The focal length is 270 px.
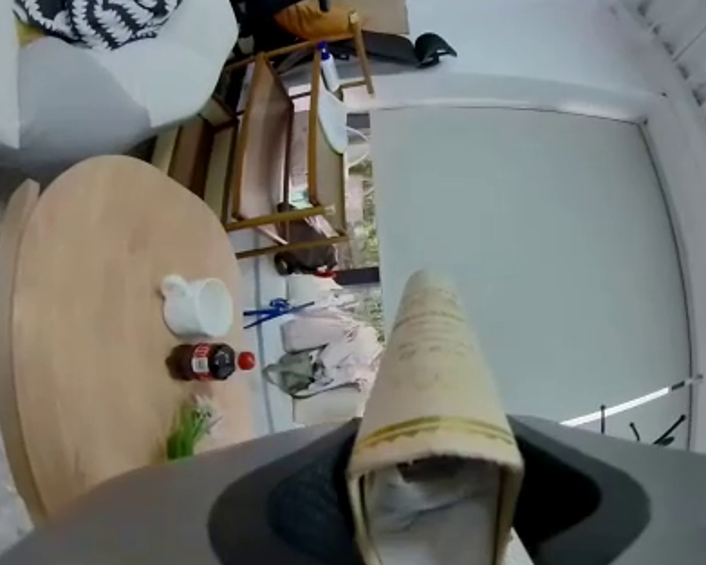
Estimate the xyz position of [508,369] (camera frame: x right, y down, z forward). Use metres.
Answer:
(0.685, 0.403, 1.063)

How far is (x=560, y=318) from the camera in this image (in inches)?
40.75

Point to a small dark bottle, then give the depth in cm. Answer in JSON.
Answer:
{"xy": [203, 363], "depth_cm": 42.2}

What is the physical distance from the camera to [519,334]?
1.072 meters

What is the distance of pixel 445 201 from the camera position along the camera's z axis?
1.224 m

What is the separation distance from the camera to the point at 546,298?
1.063m

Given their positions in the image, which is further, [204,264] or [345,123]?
[345,123]

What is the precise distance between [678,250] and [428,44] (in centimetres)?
186.3

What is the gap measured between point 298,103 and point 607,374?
199.6 cm

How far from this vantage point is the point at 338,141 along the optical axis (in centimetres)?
92.1

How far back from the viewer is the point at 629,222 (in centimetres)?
99.8

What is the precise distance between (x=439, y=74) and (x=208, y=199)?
47.52 inches

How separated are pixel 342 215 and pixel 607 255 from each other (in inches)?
52.71

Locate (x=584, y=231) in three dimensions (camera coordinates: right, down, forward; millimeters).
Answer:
(1158, -274, 1055)

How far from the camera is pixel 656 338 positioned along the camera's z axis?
0.886 meters

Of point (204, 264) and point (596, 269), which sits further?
point (596, 269)

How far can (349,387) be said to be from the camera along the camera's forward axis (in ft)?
3.421

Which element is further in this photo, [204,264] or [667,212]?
[667,212]
